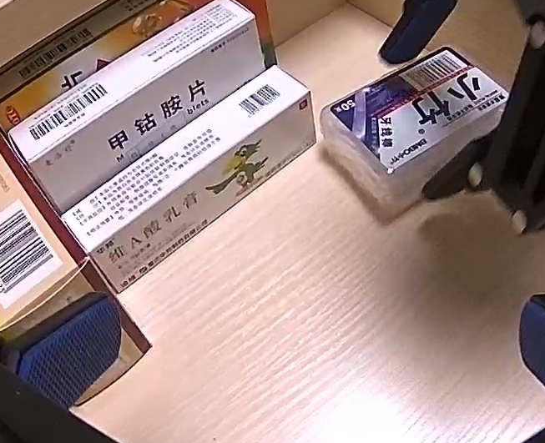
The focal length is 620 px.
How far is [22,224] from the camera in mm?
214

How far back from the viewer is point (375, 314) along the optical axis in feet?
0.844

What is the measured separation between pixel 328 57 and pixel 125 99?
5.39 inches

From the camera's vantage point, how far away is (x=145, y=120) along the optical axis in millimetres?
266

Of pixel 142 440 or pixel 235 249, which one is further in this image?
pixel 235 249

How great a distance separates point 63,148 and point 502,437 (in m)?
0.209

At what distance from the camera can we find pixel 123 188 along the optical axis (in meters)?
0.263

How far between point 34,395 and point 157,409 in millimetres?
173

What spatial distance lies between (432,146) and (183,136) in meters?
0.110

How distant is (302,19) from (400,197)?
0.138m

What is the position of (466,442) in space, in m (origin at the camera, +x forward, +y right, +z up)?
(0.222, 0.072, -0.087)

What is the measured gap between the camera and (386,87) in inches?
10.92

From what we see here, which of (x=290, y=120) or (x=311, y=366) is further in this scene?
(x=290, y=120)

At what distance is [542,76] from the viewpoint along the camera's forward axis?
0.175 metres

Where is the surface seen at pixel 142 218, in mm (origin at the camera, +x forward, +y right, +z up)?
(258, -54, 1)

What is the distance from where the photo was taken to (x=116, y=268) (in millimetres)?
266

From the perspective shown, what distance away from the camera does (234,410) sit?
24.3cm

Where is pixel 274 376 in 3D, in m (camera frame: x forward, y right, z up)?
(0.248, 0.000, -0.063)

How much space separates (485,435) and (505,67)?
17.9cm

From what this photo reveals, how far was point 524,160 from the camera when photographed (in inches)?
7.76
